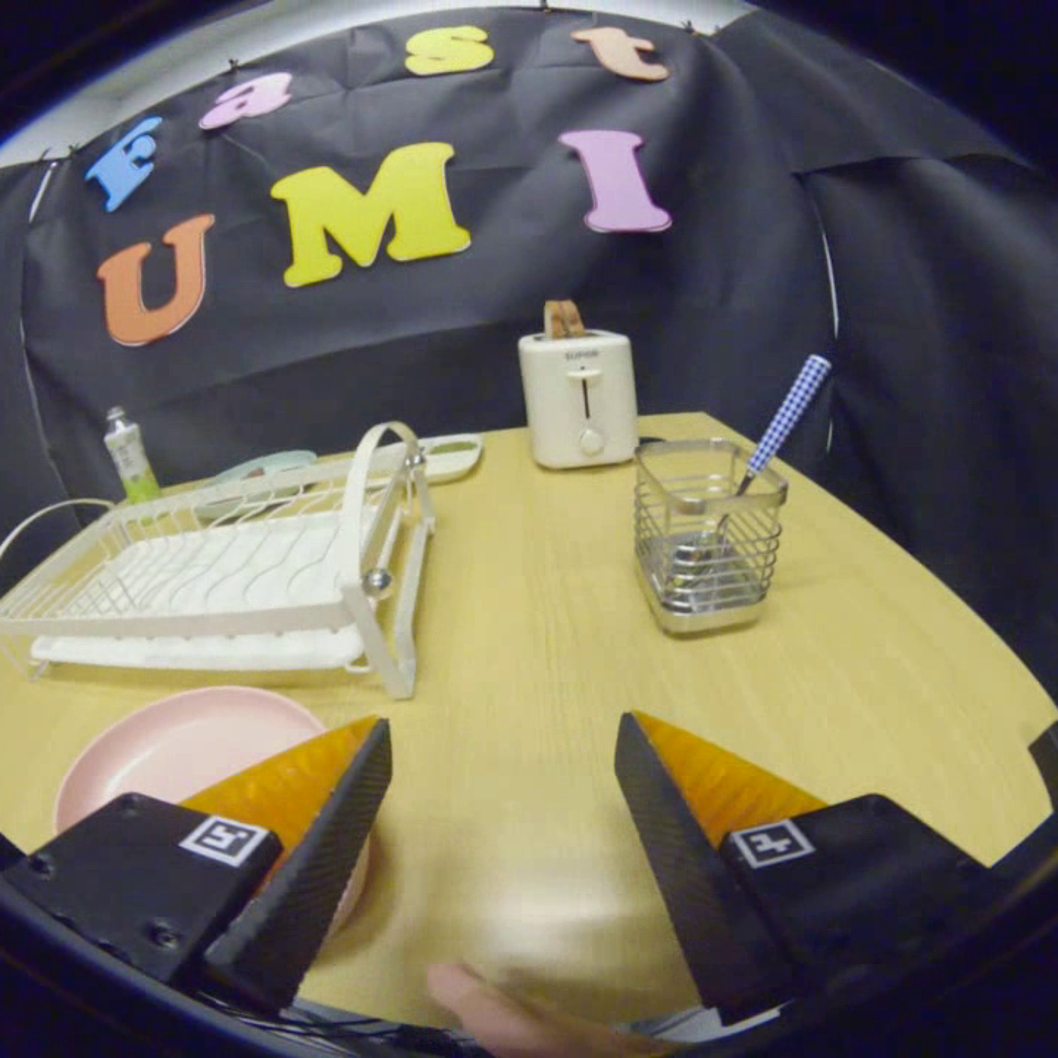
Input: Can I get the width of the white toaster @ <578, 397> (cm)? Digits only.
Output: 11.9
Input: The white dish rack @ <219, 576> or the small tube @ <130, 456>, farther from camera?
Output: small tube
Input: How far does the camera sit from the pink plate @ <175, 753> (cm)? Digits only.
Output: 19.6
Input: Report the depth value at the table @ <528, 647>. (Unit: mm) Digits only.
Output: 279
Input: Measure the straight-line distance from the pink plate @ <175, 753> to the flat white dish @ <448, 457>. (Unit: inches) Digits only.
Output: 19.5
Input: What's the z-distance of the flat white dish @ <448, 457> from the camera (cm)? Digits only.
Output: 59.7
